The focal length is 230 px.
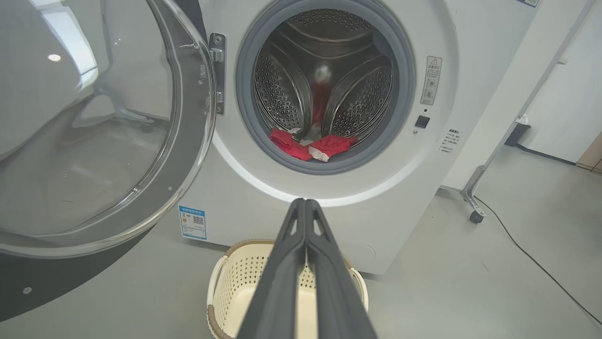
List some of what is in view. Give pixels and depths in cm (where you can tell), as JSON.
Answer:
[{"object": "clothes", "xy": [312, 148], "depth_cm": 48.8}, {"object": "washing machine door", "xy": [94, 141]}]

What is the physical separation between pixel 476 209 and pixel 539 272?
0.310 m

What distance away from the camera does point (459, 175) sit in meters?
1.079

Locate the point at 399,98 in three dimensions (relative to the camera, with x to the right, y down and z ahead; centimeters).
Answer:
(16.9, -14.0, 39.8)

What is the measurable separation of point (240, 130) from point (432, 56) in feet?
1.181

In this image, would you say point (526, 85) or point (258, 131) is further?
point (526, 85)

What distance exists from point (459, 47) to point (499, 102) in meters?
0.772

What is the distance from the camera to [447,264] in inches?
31.18

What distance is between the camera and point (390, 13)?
33.7 centimetres

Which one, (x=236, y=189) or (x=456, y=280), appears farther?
(x=456, y=280)

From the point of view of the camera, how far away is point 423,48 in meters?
0.358

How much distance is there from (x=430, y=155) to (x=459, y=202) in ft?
2.937

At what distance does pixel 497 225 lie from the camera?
1032mm

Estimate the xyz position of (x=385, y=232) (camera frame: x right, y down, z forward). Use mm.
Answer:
(201, 130, 556)

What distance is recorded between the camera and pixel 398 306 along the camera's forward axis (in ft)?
2.056

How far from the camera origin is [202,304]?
18.55 inches

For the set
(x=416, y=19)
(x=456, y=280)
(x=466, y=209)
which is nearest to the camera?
(x=416, y=19)

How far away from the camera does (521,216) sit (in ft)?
3.761
